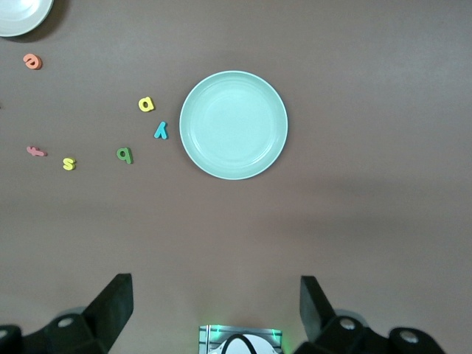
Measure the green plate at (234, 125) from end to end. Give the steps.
Physical span ≈ 19.9 cm
Edges: (233, 71), (233, 179)
Span in pixels = 179 - 71 = 108 px
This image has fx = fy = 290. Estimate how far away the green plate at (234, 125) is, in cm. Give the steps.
Depth = focal length * physical span / span in pixels = 290 * 19.9 / 108 = 53.4 cm
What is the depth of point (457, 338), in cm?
66.2
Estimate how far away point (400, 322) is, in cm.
65.5
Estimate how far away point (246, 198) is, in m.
0.58
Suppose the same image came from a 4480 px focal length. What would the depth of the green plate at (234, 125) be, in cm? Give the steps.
Depth = focal length * physical span / span in pixels = 4480 * 19.9 / 108 = 825.5 cm
